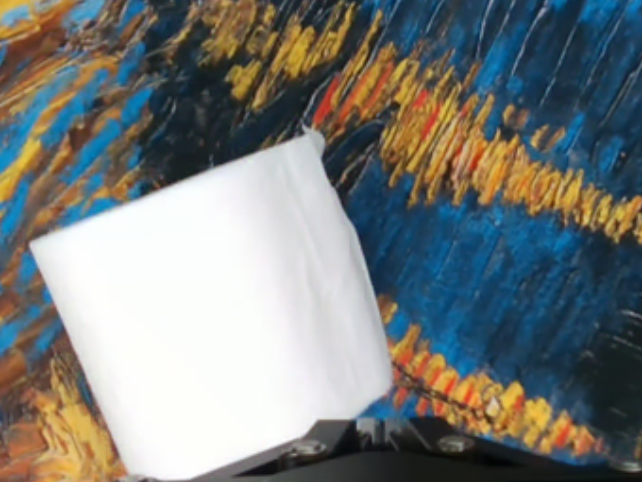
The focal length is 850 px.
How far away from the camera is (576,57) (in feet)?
1.32

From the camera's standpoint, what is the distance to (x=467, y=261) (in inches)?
16.38

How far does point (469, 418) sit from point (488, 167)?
0.413 ft

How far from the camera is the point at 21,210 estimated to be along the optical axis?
1.362 feet

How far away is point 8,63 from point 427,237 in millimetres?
213

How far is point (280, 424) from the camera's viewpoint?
1.047 feet

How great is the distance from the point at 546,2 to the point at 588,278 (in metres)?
0.14

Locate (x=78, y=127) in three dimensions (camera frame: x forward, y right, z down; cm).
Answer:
(41.0, -11.3, -5.3)

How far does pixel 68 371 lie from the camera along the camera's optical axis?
1.388 feet

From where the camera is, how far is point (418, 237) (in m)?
0.41

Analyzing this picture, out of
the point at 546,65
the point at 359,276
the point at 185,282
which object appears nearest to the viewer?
the point at 185,282

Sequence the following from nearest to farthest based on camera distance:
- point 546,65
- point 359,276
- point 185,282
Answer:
point 185,282 → point 359,276 → point 546,65

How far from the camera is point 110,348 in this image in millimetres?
324

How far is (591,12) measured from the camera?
1.316 ft

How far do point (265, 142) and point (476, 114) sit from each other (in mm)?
103

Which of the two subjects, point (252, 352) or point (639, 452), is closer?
point (252, 352)

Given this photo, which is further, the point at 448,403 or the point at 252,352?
the point at 448,403

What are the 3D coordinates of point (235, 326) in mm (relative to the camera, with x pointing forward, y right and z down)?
(318, -31, 31)

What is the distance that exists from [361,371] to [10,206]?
19.2 centimetres

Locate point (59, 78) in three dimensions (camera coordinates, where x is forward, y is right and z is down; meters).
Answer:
(0.408, -0.122, -0.076)

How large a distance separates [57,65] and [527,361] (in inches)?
10.52

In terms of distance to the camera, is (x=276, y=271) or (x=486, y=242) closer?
(x=276, y=271)

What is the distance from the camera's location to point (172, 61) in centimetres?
40.6
